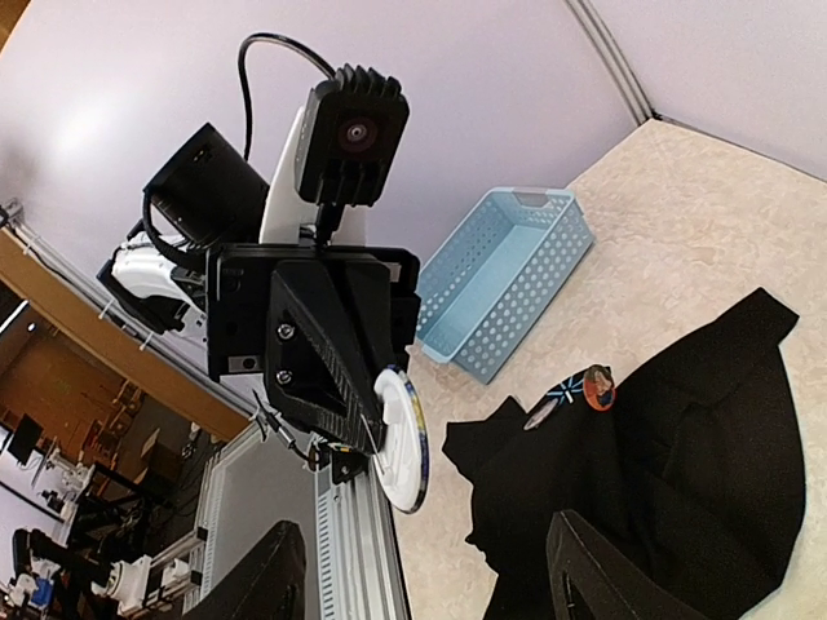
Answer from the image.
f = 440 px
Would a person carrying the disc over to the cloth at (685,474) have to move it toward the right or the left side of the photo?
Right.

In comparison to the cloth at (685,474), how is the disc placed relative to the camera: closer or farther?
Closer.

